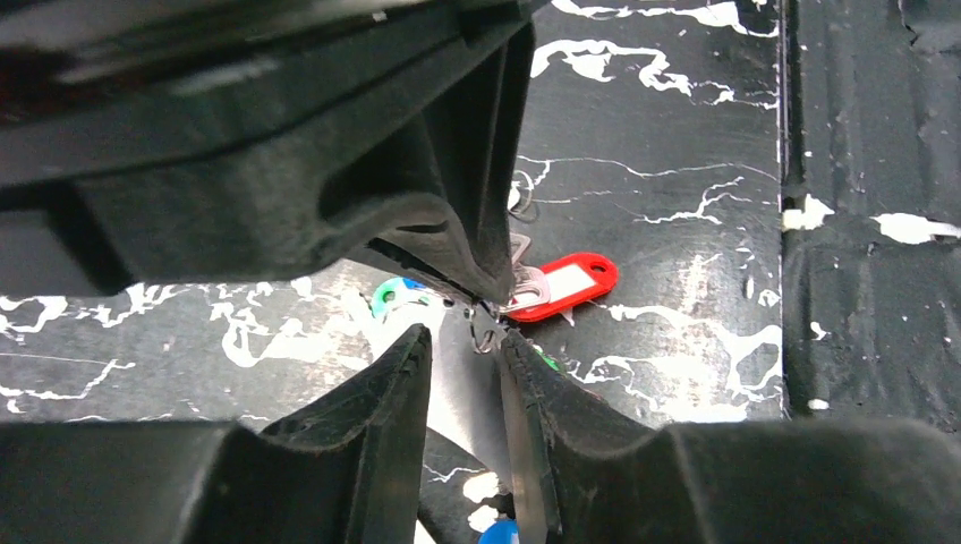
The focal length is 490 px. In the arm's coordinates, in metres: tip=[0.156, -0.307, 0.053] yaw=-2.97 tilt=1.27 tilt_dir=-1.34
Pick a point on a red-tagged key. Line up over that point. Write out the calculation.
Red-tagged key: at (581, 274)
Where the gripper would land: (463, 335)
Gap right in the picture: about 0.038 m
Gap up in the picture: about 0.029 m
Picture right, in the arm's axes = (cos(yaw), sin(yaw)) = (cos(-2.97), sin(-2.97)) = (-0.985, -0.171)
Picture up, in the arm's axes = (-sin(yaw), cos(yaw)) = (0.171, -0.985)
Move = gap right * picture right + gap up * picture up = 0.038 * (-0.985, -0.171) + 0.029 * (0.171, -0.985) = (-0.032, -0.035) m
Goal = tip + move = (0.156, -0.307) + (-0.032, -0.035) = (0.124, -0.342) m
Distance to move = sqrt((-0.032)^2 + (-0.035)^2) = 0.047 m
Lined up before moving (within 0.02 m)? 0.047 >= 0.02, so no
